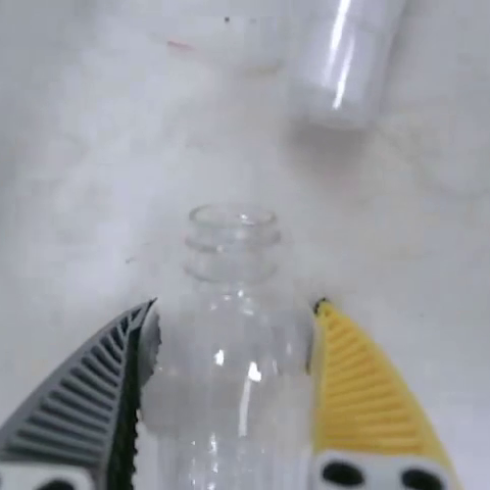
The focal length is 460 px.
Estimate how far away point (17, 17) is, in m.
0.123
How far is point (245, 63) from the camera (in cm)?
11.9
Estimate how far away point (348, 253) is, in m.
0.130
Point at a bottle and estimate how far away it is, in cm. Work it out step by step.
Location: (226, 337)
Edges: (160, 345), (309, 351)
Size in the image = sqrt((309 - 160)^2 + (351 - 345)^2) = 149 px
True size ≈ 4.0 cm
Depth = focal length * true size / size in the image = 460 * 4.0 / 149 = 12.3 cm
